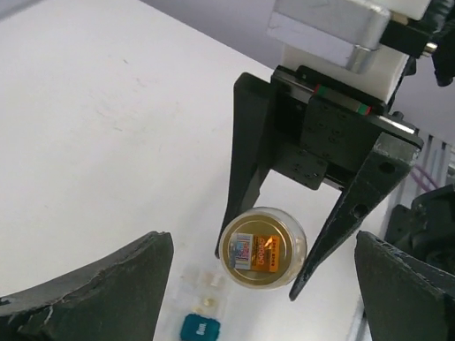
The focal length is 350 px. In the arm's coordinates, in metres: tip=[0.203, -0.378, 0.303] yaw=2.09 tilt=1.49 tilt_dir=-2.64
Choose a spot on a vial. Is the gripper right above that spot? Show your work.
Vial: pixel (263, 246)
Spot straight below the gripper: (245, 267)
Gap right in the picture ≈ 0.007 m
Gap up in the picture ≈ 0.010 m
Picture right, in the arm's axes = (cos(yaw), sin(yaw)) = (cos(2.09), sin(2.09)) = (-0.496, 0.868)
Picture up, in the arm's axes = (-sin(yaw), cos(yaw)) = (-0.868, -0.496)
Move = gap right × picture right + gap up × picture up = 0.007 × (-0.496, 0.868) + 0.010 × (-0.868, -0.496) = (-0.012, 0.001) m
New position = tip + move = (0.203, -0.378) + (-0.012, 0.001) = (0.191, -0.377) m
Distance to move = √((-0.012)² + 0.001²) = 0.012 m
Lined up (within 0.02 m)? 0.012 < 0.02, so yes
